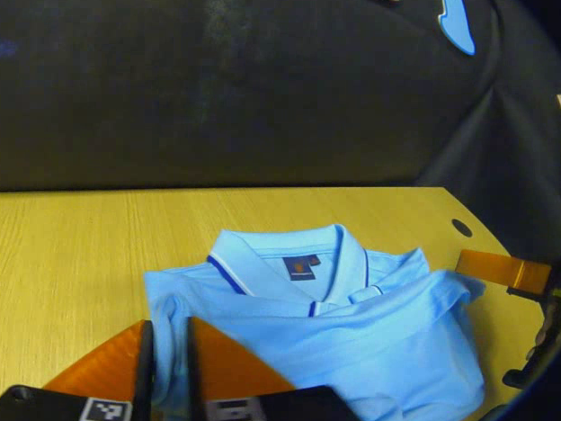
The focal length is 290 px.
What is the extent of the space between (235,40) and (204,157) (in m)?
0.14

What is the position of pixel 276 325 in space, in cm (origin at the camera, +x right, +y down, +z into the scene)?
(0.3, 8.9, 18.6)

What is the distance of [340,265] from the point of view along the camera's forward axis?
0.869ft

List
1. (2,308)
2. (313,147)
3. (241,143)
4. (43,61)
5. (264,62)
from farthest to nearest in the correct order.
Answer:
(313,147) → (241,143) → (264,62) → (43,61) → (2,308)

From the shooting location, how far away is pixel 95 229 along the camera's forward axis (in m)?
0.21

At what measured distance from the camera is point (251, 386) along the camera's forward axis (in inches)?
3.17

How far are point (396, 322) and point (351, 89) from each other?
11.08 inches

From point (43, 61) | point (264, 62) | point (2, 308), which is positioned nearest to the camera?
point (2, 308)

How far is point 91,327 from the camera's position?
14.2cm

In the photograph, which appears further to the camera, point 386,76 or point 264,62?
point 386,76

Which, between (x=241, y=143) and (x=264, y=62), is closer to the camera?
(x=264, y=62)

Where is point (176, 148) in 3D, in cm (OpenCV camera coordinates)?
(-10.3, -7.2, 27.2)

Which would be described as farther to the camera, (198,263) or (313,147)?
(313,147)

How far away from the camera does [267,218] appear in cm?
31.4

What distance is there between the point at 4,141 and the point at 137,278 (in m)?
0.20

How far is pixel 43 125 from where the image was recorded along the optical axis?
181mm

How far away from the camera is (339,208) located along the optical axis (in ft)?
1.26

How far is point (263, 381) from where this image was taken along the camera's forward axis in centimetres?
8.5

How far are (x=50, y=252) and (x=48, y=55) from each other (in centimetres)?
19.2

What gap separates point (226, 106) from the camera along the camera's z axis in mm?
263

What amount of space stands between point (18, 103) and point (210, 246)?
0.23 m

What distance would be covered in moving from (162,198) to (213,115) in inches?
4.42

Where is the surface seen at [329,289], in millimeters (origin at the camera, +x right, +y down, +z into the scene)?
(47, 76, 244)
